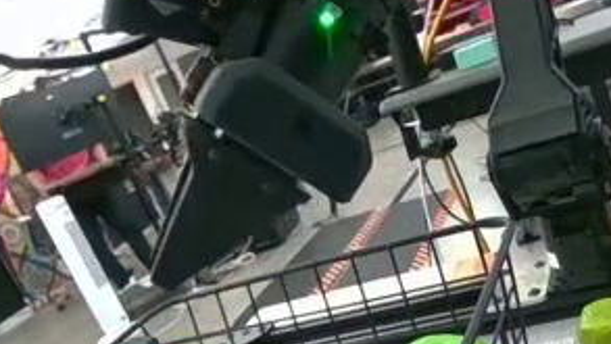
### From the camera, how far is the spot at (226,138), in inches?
Somewhere near 10.5 inches.

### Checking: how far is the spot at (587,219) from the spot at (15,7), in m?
Around 5.098 metres.

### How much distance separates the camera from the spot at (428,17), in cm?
It's about 111.0 centimetres away.

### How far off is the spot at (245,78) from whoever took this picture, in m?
Approximately 0.225 metres.

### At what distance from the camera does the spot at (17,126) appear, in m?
3.767 metres, roughly.

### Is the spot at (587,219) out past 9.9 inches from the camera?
yes

